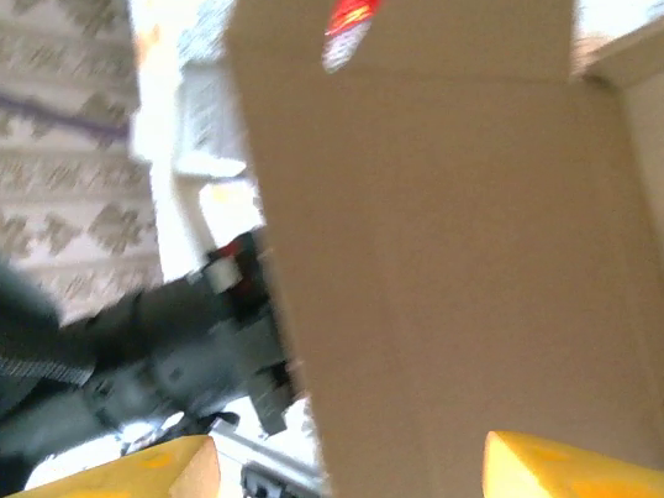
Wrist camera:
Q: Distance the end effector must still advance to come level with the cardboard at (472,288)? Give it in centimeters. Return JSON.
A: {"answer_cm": 7.3}
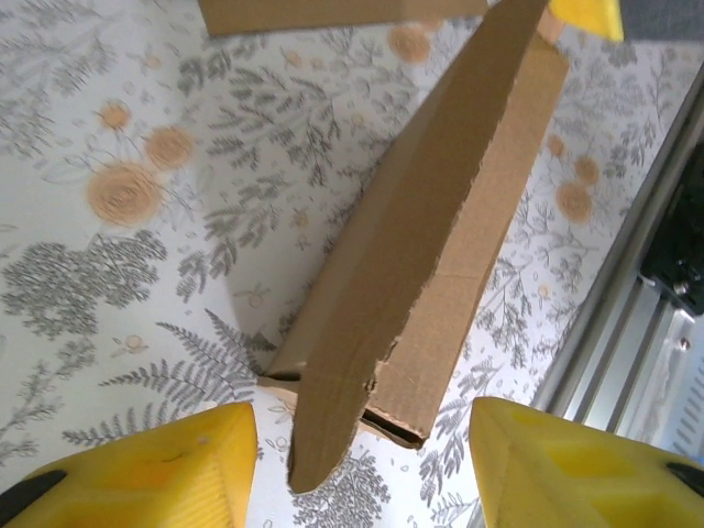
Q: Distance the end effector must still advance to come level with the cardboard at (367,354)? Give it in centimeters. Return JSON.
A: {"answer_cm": 2.3}
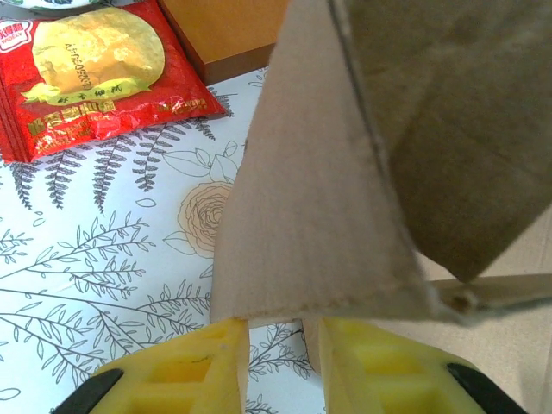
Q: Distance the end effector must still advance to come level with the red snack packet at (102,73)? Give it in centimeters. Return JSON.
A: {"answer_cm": 11.1}
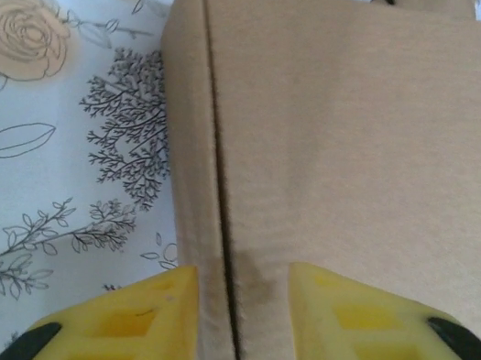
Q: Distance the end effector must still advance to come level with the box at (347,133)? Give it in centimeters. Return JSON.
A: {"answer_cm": 4.2}
